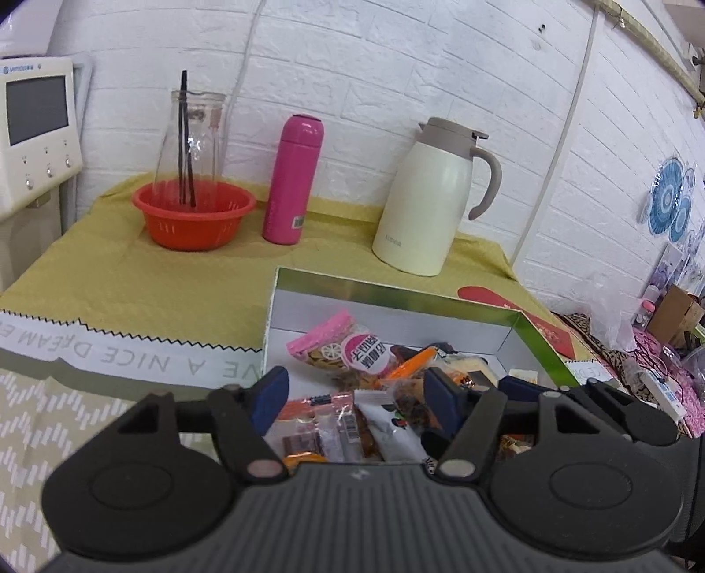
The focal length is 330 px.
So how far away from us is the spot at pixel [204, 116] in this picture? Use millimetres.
336 mm
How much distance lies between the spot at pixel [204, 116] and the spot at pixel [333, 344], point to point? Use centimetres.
32.9 cm
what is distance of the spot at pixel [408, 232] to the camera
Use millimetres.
513 mm
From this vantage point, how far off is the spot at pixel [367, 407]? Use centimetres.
21.5 cm
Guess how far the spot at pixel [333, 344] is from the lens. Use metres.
0.247 m
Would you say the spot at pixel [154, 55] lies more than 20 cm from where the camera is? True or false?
true
